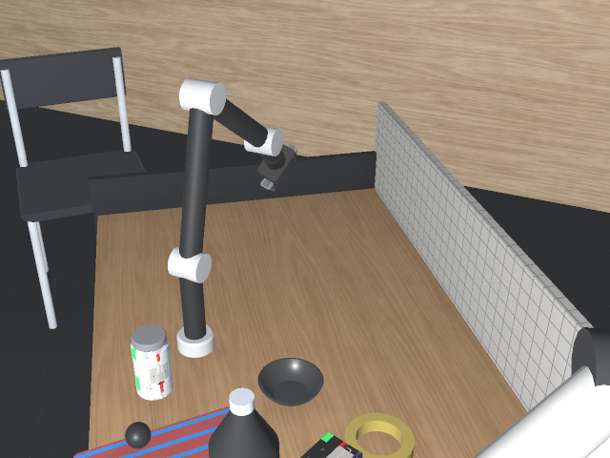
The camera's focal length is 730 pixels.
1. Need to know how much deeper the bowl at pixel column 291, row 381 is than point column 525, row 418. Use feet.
Looks like 2.4 feet.
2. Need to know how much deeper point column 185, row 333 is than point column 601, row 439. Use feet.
Looks like 2.6 feet.
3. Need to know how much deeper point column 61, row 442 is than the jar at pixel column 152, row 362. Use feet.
Looks like 2.7 feet.
